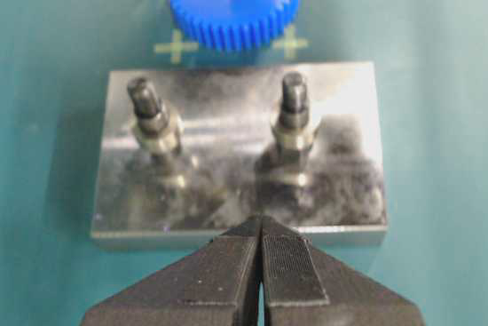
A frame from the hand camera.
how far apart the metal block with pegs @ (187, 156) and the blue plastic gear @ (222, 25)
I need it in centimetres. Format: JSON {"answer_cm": 9.2}
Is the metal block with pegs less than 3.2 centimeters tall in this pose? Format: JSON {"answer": false}
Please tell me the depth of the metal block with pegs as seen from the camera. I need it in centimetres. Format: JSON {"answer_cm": 29.5}
